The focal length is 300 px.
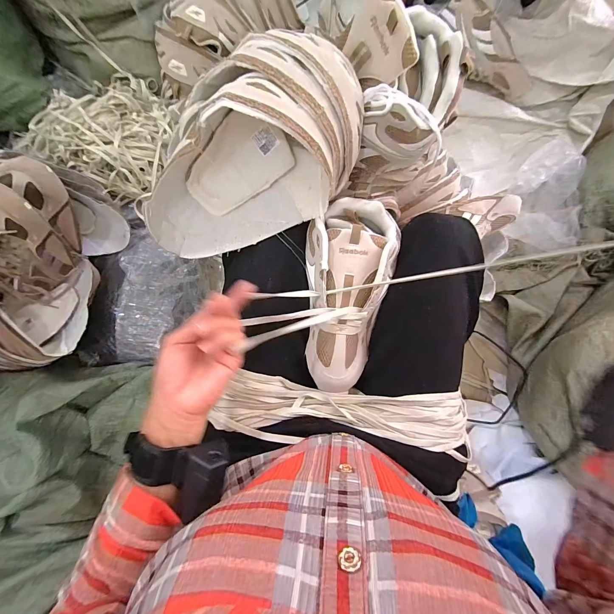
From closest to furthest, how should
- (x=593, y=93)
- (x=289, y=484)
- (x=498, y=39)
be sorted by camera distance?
(x=289, y=484), (x=498, y=39), (x=593, y=93)

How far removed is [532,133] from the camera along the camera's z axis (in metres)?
0.744

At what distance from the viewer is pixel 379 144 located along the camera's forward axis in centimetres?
36.6

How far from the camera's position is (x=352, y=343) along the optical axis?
374 mm

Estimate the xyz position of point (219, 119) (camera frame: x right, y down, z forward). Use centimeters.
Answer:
(-9.4, -20.0, 31.6)

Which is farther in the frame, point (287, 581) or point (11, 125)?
point (11, 125)

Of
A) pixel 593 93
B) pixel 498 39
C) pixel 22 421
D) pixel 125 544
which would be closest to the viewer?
pixel 125 544

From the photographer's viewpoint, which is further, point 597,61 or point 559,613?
point 597,61

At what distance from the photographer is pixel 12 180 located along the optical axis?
1.600 ft

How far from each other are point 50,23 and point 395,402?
1.118m

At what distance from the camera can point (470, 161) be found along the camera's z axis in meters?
0.771

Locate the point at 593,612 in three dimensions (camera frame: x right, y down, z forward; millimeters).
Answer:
(211, 225, 218)

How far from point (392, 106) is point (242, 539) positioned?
0.403 meters

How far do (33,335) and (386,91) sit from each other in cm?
74.5

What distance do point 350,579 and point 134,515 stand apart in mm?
196

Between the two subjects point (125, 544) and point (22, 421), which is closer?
point (125, 544)

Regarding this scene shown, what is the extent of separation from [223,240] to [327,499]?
1.008 ft

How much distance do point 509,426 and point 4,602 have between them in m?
1.057

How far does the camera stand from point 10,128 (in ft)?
2.350

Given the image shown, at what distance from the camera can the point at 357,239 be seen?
1.151 ft

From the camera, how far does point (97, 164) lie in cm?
63.2

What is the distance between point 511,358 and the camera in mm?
679

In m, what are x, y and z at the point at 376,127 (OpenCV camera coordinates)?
(0.082, -0.214, 0.351)
